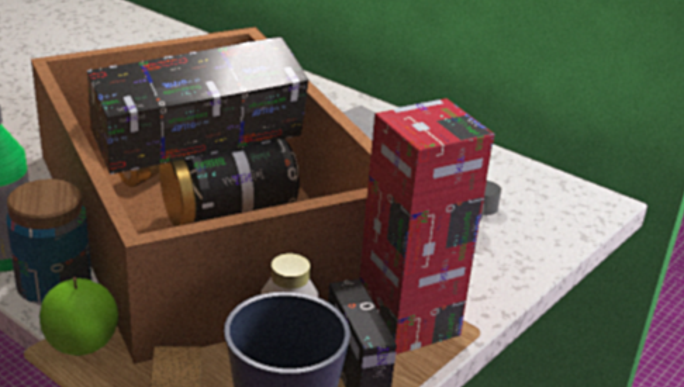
### Estimate depth: the box near (424, 218).
77.7 cm

### Estimate depth: the jar near (230, 183).
94.5 cm

### Estimate depth: the surface at (230, 338).
67.6 cm

### Estimate depth: the surface at (366, 34).
135.5 cm

### Estimate depth: the surface at (128, 120).
87.7 cm

### Estimate depth: the surface at (117, 170).
91.3 cm

### What distance separates the surface at (117, 246) from the camera?
77.9 cm

### What's the depth to the surface at (11, 45)?
135.4 cm

